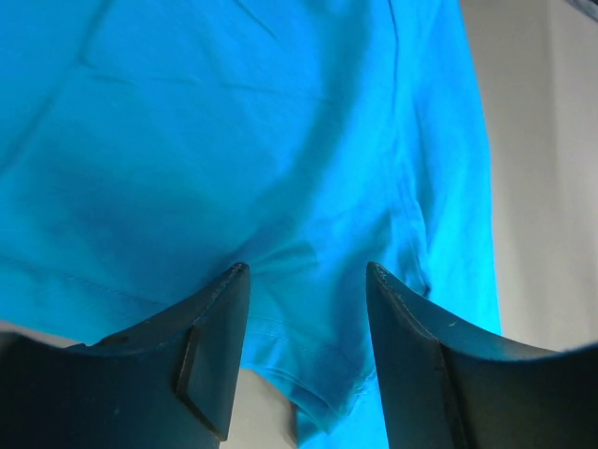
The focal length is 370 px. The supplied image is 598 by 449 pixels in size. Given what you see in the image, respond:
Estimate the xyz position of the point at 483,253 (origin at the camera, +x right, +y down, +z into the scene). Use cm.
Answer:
(10.8, 1.7, 21.7)

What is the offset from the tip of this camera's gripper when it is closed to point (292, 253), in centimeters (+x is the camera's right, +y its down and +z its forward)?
(-0.5, -0.7, 0.1)

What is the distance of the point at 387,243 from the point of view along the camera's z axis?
0.572 ft

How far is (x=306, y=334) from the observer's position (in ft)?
0.540

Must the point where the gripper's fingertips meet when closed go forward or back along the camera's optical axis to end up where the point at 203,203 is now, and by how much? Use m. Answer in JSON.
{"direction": "back", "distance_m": 0.022}

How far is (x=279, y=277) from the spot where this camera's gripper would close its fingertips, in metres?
0.012

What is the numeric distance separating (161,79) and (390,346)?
0.353 feet

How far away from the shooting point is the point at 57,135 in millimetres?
102

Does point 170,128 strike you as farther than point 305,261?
No

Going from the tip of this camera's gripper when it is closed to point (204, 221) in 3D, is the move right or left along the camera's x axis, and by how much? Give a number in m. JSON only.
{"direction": "left", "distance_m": 0.036}

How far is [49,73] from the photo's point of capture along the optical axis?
9.9 cm

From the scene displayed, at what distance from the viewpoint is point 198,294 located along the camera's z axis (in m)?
0.108

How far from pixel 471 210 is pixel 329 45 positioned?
0.123 metres

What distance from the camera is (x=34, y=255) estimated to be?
105 millimetres

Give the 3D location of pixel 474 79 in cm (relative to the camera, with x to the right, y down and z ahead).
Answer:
(8.7, -7.4, 18.4)

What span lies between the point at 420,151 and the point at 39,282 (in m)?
0.159

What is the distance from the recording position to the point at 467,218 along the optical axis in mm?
204

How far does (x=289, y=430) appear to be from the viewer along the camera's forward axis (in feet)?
0.616

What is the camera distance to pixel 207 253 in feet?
0.433

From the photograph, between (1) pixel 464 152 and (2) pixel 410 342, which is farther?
(1) pixel 464 152

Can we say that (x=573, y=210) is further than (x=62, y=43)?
Yes

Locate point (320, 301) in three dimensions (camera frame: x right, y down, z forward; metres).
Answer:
(0.007, 0.034, 0.164)

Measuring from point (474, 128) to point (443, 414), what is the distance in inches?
6.54

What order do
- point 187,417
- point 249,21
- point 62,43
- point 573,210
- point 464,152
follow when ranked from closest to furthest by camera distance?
point 187,417
point 62,43
point 249,21
point 464,152
point 573,210

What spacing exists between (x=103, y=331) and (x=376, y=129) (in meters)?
0.128

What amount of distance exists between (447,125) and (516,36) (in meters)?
0.089

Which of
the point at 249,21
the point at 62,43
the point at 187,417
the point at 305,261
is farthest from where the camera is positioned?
the point at 305,261
